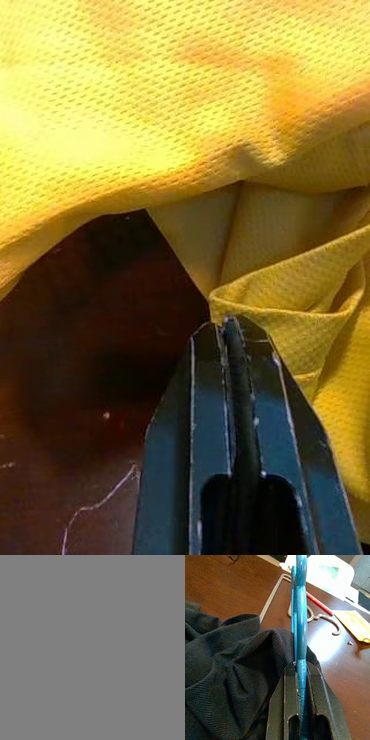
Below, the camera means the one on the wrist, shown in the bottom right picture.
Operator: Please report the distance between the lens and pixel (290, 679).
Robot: Somewhere near 8.2 cm.
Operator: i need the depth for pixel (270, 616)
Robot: Around 32.2 cm.
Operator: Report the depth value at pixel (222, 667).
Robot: The camera is 12.2 cm from pixel (222, 667).
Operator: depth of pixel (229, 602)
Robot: I'd say 30.3 cm.
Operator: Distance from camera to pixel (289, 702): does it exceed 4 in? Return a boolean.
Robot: false
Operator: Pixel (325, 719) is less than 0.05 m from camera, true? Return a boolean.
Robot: false
